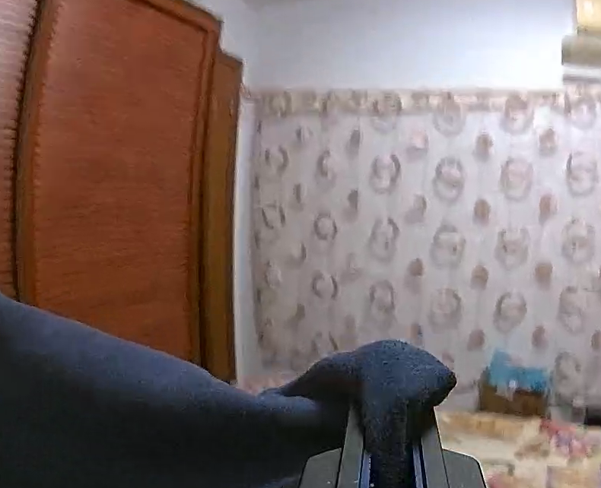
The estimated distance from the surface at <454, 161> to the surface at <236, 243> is 1.22 m.
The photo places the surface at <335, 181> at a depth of 2.38 m.
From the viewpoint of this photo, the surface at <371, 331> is 2.32 m away.
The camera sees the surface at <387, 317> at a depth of 2.28 m.
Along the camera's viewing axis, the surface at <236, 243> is 2.62 m out.
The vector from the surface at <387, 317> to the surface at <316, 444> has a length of 2.20 m.
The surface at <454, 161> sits 2.14 m from the camera.
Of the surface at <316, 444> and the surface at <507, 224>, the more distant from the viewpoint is the surface at <507, 224>.
